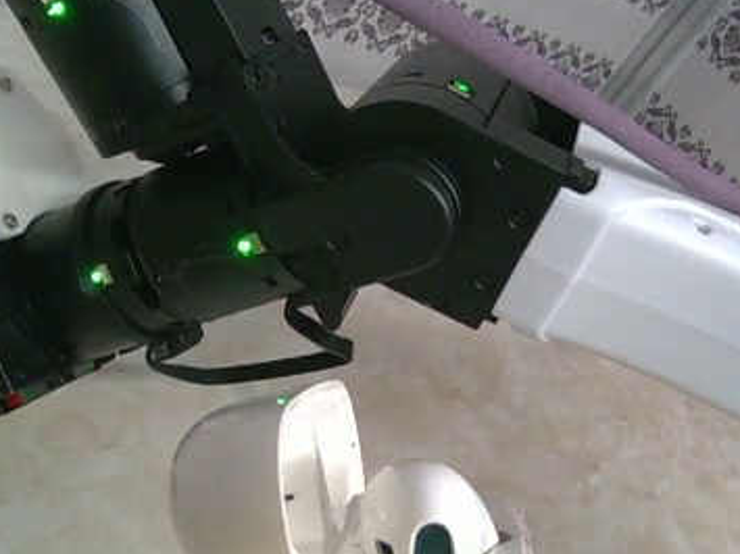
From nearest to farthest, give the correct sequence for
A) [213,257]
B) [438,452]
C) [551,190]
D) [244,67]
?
[551,190], [244,67], [213,257], [438,452]

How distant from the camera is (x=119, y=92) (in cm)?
24.7

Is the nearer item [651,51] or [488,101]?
[488,101]

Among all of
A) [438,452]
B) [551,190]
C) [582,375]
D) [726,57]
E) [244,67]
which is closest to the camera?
[551,190]

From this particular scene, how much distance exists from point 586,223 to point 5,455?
269 mm

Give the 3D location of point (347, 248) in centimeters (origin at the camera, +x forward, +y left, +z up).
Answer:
(23.2, 0.6, 0.8)

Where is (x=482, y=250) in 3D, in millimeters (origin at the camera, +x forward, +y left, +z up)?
(232, -32, 7)

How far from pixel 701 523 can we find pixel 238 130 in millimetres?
490

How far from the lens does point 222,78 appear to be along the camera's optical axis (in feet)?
0.788

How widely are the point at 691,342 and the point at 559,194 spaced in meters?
0.062

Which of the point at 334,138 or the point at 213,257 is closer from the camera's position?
the point at 334,138

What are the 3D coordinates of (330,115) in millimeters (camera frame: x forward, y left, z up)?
(271, 12, 51)

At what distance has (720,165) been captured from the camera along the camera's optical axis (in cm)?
87.9

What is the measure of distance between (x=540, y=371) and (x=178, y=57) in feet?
1.406

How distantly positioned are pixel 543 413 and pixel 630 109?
0.520 meters

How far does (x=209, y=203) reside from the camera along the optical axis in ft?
0.861

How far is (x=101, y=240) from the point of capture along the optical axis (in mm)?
283

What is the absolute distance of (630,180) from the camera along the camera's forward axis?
232 mm

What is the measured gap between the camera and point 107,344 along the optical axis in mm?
303

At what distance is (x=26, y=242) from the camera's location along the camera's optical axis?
30.2 centimetres

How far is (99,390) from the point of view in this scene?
40.3 centimetres

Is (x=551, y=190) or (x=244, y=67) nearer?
(x=551, y=190)

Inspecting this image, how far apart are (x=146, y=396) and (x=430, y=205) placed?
247 mm
